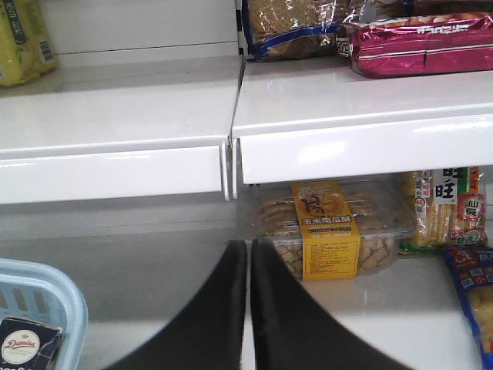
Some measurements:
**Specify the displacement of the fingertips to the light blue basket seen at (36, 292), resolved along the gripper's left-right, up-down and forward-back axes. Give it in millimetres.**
171 millimetres left / 136 millimetres down / 160 millimetres forward

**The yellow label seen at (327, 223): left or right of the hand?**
Right

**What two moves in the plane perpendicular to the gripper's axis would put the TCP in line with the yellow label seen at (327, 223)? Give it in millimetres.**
110 millimetres right / 174 millimetres down

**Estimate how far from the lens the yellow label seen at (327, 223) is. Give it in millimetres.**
503 millimetres

